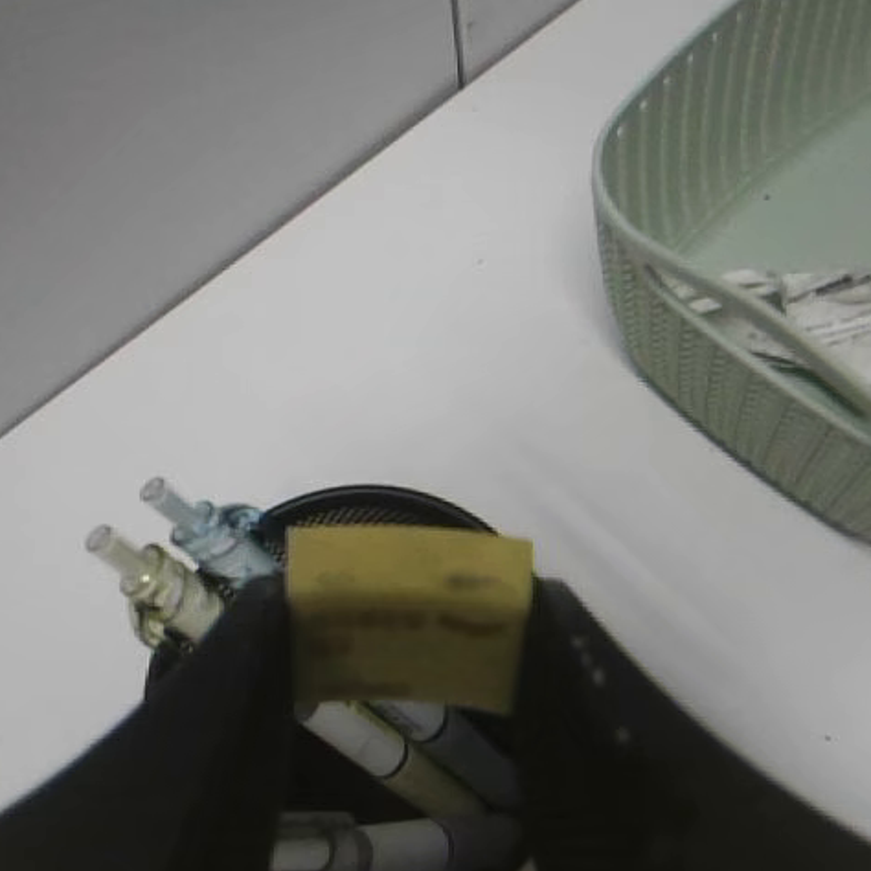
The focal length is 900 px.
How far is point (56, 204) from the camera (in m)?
0.285
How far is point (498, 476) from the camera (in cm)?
29.2
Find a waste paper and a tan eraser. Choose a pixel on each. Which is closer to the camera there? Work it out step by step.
Waste paper: at (844, 316), depth ≈ 27.7 cm
Tan eraser: at (412, 583), depth ≈ 11.1 cm
Comparison: 11.1 < 27.7
Closer: tan eraser
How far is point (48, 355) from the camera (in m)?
0.323
